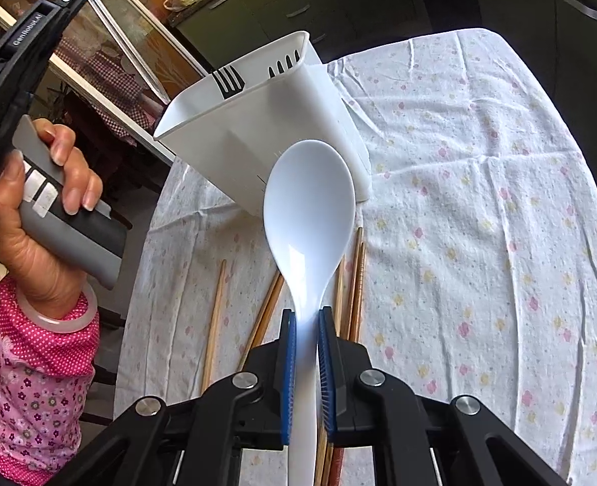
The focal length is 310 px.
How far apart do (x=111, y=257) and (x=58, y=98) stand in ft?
9.236

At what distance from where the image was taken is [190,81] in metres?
1.494

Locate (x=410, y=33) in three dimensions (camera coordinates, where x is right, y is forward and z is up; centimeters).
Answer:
(66.4, 146.0, 125.4)

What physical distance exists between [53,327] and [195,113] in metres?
0.222

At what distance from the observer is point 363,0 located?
1.345 meters

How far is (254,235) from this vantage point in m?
0.347

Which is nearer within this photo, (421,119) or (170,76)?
(421,119)

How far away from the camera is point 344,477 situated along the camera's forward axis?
0.627ft

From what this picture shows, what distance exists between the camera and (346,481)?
0.617 feet

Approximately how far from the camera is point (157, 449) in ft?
0.192

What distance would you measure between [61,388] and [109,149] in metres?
1.758

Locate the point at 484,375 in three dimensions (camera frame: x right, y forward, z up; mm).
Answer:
(133, 178, -95)

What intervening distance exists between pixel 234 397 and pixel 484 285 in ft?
0.683

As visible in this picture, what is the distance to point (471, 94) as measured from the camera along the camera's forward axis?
282mm

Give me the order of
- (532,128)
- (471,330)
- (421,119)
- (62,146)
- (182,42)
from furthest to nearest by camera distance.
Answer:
(182,42), (421,119), (532,128), (471,330), (62,146)

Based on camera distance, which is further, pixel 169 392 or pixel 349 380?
pixel 169 392

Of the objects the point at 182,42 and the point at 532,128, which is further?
the point at 182,42

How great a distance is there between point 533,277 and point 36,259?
13.36 inches

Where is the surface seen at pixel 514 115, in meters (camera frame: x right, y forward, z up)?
(0.224, 0.244, 0.133)

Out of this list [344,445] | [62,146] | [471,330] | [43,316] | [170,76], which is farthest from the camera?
[170,76]

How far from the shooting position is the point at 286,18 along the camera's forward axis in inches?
56.91

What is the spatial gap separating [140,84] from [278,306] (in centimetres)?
135.6

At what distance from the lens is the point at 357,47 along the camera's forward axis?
1614 millimetres
